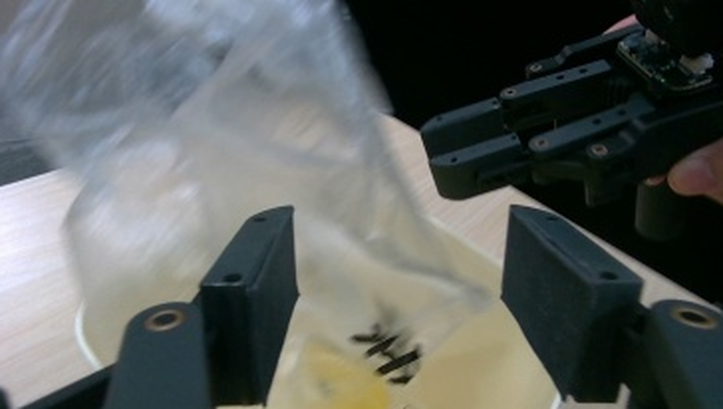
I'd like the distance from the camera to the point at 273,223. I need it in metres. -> About 0.094 metres.
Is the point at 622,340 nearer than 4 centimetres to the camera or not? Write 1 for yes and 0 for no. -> 0
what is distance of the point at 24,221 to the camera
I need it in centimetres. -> About 35.3 centimetres.
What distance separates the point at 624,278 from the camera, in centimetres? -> About 6.9 centimetres.
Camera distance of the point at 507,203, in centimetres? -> About 51.1 centimetres.
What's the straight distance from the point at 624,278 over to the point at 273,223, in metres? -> About 0.067 metres.
